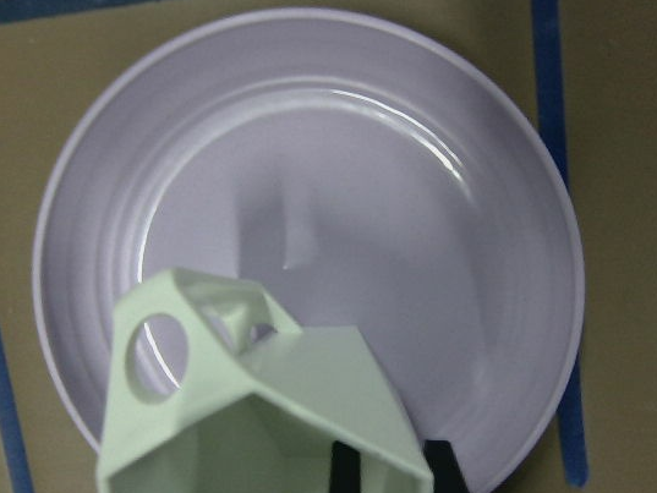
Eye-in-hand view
Query: what is distance of point (x=168, y=122) to the camera
(Unit: centimeters)
Result: Along the camera's viewing axis, point (x=168, y=122) is 21.4 cm out.
Query: i need the depth for point (x=444, y=77)
(Unit: centimeters)
Result: From the viewpoint of this photo, point (x=444, y=77) is 19.5 cm away.
Query: Distance from point (x=168, y=122) to point (x=444, y=77) (centimeters)?
Result: Between point (x=444, y=77) and point (x=168, y=122), the distance is 10.2 cm.
Query: Give me the range from the camera to point (x=410, y=204). (Unit: centimeters)
Result: Measured from the camera, point (x=410, y=204) is 21.6 cm away.
Query: What's the range from the camera to point (x=620, y=449) (centimeters)?
Result: Point (x=620, y=449) is at a depth of 22.5 cm.
Query: Distance, point (x=410, y=204) to point (x=310, y=263) (centimeters)?
Result: A string stretched from point (x=410, y=204) to point (x=310, y=263) would measure 4.5 cm.
Query: what is distance between point (x=571, y=449) and point (x=607, y=280)
(Unit: centimeters)
Result: A straight line from point (x=571, y=449) to point (x=607, y=280) would be 7.2 cm long.
Query: How far back from the lens is point (x=607, y=280) (centimeters)?
Result: The depth of point (x=607, y=280) is 21.6 cm.
